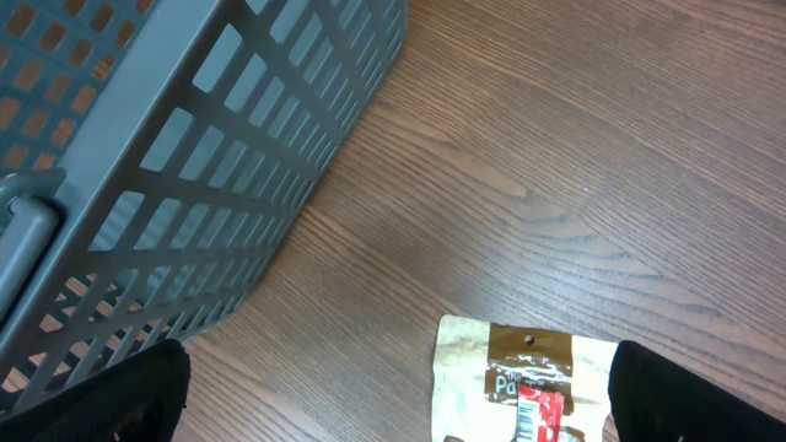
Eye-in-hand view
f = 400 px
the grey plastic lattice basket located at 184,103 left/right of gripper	left
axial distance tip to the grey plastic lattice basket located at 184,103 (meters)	0.076
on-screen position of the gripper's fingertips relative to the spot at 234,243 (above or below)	below
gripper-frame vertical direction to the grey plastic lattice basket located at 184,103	up
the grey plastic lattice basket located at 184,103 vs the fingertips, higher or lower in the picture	higher
